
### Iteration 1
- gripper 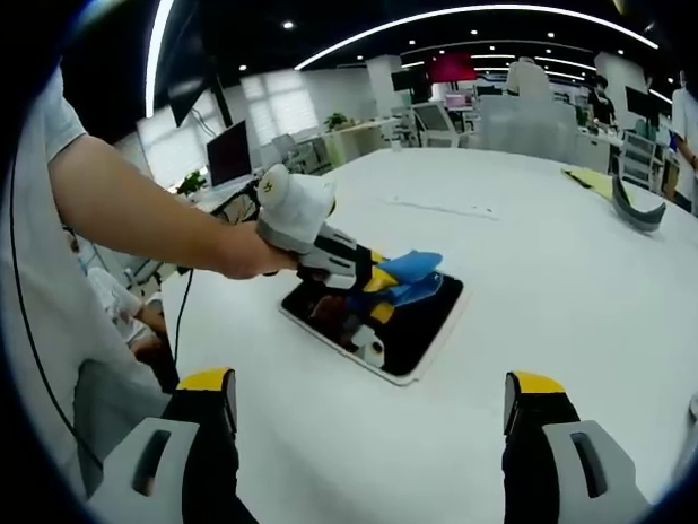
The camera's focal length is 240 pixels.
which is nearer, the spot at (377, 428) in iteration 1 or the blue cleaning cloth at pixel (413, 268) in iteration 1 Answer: the spot at (377, 428) in iteration 1

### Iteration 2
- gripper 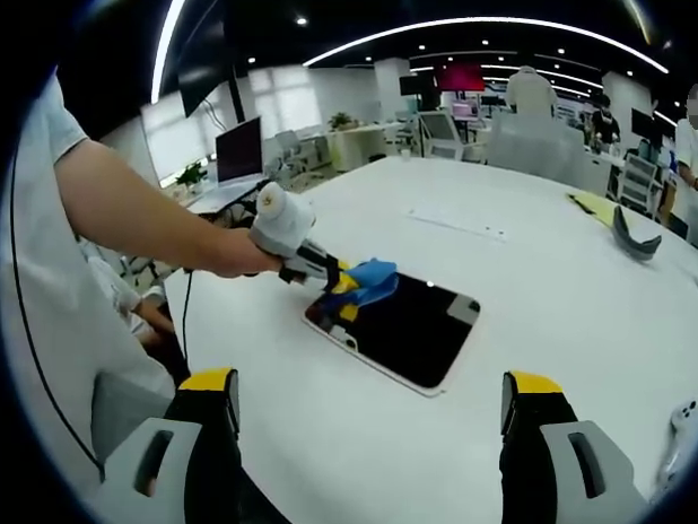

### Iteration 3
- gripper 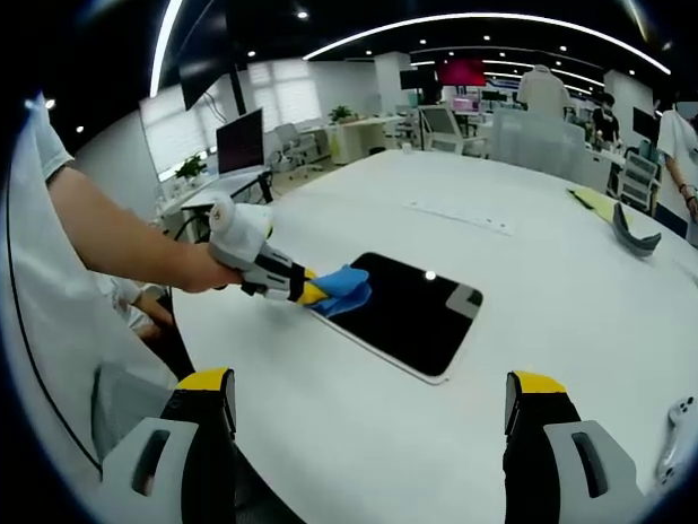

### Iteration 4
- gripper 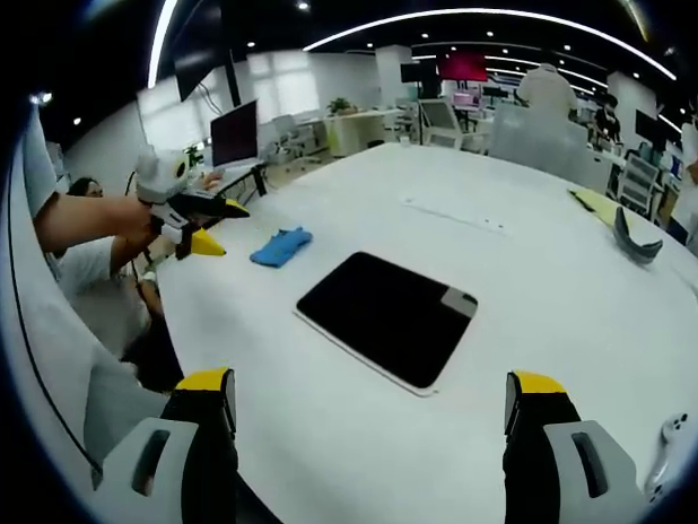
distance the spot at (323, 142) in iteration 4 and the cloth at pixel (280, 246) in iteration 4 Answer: 4494 mm
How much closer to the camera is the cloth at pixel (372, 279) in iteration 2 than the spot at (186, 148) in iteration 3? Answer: 2774 mm
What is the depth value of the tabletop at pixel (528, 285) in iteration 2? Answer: 306 mm
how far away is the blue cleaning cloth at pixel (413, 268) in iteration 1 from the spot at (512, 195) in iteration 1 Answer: 373 mm
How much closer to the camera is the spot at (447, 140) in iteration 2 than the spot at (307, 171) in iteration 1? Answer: 2391 mm
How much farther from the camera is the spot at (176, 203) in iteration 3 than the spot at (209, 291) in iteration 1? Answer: 1198 mm
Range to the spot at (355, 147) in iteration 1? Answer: 3814 mm
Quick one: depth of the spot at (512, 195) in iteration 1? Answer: 443 mm
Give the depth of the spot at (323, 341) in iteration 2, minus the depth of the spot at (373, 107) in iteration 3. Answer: -5014 mm
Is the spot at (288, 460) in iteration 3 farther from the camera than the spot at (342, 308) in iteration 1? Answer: no
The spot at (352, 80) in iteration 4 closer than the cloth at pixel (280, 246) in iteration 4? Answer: no
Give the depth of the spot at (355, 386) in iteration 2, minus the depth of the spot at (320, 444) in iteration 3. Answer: 57 mm
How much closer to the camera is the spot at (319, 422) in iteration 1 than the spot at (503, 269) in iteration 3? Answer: 149 mm
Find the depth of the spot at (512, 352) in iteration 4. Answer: 224 mm
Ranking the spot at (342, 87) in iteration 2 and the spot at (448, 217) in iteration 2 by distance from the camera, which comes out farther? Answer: the spot at (342, 87) in iteration 2
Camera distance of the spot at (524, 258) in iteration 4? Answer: 342 mm
